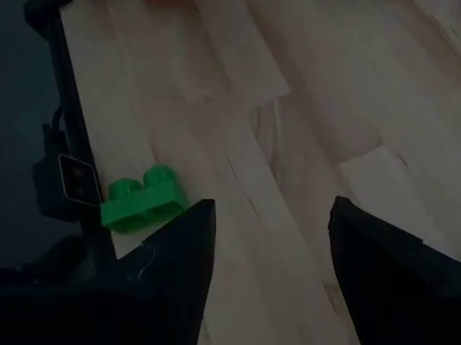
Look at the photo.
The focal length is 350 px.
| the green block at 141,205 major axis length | 7 centimetres |
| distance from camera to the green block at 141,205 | 27 centimetres |
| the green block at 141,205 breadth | 4 centimetres |
